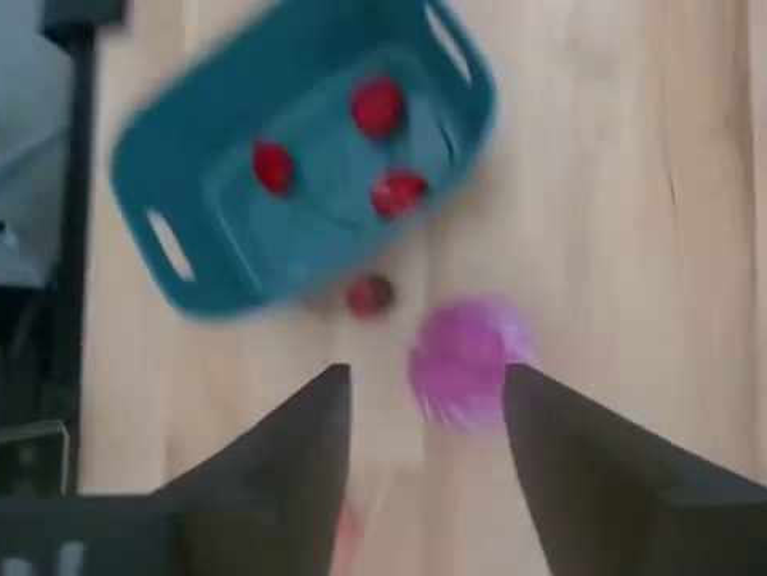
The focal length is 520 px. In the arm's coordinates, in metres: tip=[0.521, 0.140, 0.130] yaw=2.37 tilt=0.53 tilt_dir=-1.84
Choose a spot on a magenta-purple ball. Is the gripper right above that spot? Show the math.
Magenta-purple ball: pixel (470, 352)
Where the gripper would land: (482, 364)
Gap right in the image ≈ -0.005 m
Gap up in the image ≈ 0.005 m
Image right, in the arm's axes = (cos(yaw), sin(yaw)) = (cos(2.37), sin(2.37)) = (-0.717, 0.697)
Image up, in the arm's axes = (-sin(yaw), cos(yaw)) = (-0.697, -0.717)
Move = gap right · image right + gap up · image up = -0.005 · (-0.717, 0.697) + 0.005 · (-0.697, -0.717) = (0.000, -0.007) m
Target = tip + move = (0.521, 0.140) + (0.000, -0.007) = (0.521, 0.133) m
Length of the move = √(0.000² + (-0.007)²) = 0.007 m
Lined up (within 0.02 m)? 0.007 < 0.02, so yes
